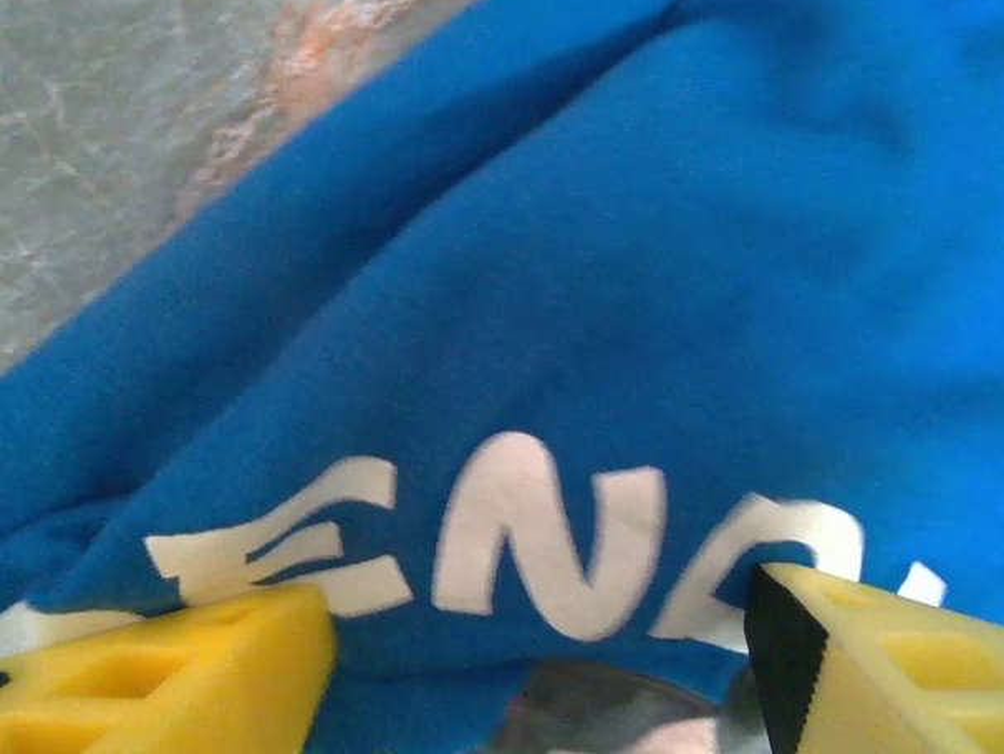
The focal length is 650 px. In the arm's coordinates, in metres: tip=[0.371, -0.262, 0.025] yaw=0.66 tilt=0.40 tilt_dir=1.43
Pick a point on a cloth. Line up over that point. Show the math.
Cloth: at (656, 290)
Spot straight below the gripper: (522, 584)
Error right in the image ~ 0.020 m
Error up in the image ~ 0.043 m
Image right, in the arm's axes = (cos(yaw), sin(yaw)) = (cos(0.66), sin(0.66)) = (0.790, 0.613)
Image up, in the arm's axes = (-sin(yaw), cos(yaw)) = (-0.613, 0.790)
Move = error right * image right + error up * image up = 0.020 * (0.790, 0.613) + 0.043 * (-0.613, 0.790) = (-0.011, 0.046) m
New position = tip + move = (0.371, -0.262) + (-0.011, 0.046) = (0.360, -0.216) m
Distance to move = sqrt((-0.011)**2 + 0.046**2) = 0.047 m
Lined up already (within 0.02 m)? 0.047 >= 0.02, so no
